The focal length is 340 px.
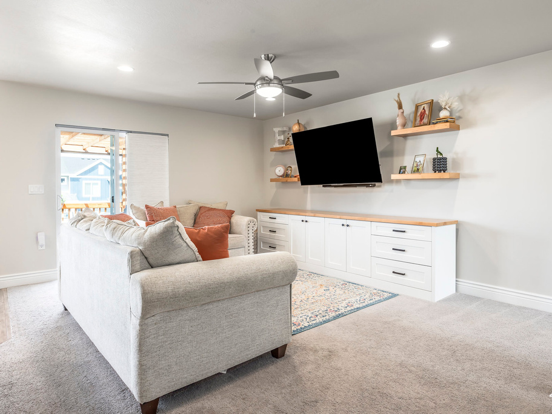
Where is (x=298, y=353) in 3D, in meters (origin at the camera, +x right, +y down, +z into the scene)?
(0.15, 1.00, 2.33)

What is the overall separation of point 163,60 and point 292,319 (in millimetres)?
2719

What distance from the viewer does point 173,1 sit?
88.4 inches

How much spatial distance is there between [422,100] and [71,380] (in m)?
4.27

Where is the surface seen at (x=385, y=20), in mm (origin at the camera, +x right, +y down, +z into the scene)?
(822, -1398, 2577)

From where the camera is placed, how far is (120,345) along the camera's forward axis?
5.89 feet

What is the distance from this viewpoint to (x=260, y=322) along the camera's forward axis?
2064 millimetres

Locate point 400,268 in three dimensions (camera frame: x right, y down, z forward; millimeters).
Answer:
(1343, 660, 3700)

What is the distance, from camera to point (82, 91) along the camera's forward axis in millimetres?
4336

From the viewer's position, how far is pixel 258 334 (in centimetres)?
207

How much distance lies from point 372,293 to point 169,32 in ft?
10.4

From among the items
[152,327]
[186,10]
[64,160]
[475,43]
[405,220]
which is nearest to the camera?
[152,327]

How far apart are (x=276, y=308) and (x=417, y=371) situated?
94 centimetres

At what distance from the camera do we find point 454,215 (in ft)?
12.6

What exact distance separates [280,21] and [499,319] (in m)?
3.08

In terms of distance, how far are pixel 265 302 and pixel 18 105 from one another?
3.98 m

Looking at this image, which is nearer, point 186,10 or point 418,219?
point 186,10

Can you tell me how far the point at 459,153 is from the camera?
12.4 feet

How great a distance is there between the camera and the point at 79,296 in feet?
8.28

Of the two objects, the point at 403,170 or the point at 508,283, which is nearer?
the point at 508,283

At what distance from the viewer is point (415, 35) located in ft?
9.27

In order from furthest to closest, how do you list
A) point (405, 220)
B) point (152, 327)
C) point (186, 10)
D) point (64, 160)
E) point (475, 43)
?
1. point (64, 160)
2. point (405, 220)
3. point (475, 43)
4. point (186, 10)
5. point (152, 327)

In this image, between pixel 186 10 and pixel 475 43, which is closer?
pixel 186 10
